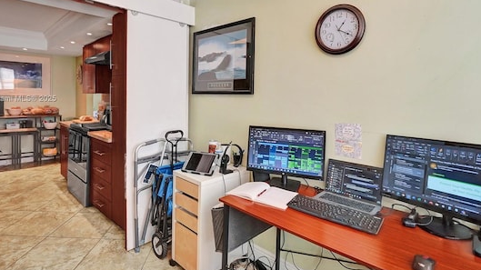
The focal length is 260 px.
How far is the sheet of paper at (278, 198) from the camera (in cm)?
162.1
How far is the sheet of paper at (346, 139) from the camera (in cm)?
173.6
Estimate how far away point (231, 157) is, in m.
2.27
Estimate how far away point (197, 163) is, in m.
2.09
